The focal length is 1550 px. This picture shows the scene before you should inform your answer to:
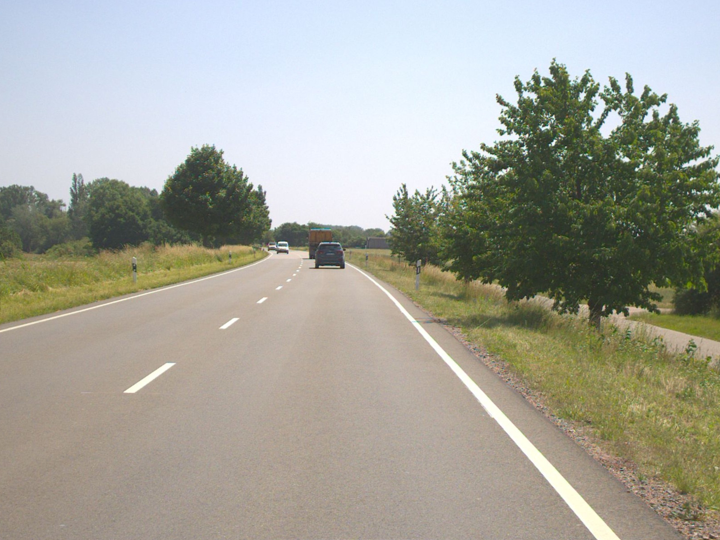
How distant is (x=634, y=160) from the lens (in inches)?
1240

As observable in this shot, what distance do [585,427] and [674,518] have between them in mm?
4331

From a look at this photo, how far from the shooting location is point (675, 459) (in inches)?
445

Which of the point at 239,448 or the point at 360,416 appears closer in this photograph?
the point at 239,448

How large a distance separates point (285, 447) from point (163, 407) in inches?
117

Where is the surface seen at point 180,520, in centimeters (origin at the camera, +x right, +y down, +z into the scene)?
(-99, 137, 853)

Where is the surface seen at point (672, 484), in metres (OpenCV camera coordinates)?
(2.06, 1.40, 10.17)

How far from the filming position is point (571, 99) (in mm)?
31754

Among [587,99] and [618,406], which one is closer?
[618,406]

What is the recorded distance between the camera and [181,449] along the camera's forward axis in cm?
1137

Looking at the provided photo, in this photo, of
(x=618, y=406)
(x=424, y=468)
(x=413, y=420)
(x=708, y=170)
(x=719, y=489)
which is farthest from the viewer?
(x=708, y=170)

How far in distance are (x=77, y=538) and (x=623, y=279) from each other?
24647 mm

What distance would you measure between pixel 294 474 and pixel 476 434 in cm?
258

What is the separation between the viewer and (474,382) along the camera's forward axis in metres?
16.9

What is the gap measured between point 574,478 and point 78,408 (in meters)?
5.62

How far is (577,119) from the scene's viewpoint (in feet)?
104

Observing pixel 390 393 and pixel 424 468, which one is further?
pixel 390 393

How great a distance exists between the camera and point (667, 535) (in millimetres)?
8054

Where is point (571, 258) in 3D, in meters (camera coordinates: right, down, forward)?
(4.37, -0.23, 32.04)

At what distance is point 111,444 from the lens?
11639 mm

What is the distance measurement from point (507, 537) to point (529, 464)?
2.58 m

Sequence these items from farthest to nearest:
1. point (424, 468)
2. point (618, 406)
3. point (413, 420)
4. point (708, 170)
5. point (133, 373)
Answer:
point (708, 170), point (133, 373), point (618, 406), point (413, 420), point (424, 468)

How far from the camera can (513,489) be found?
9786 mm
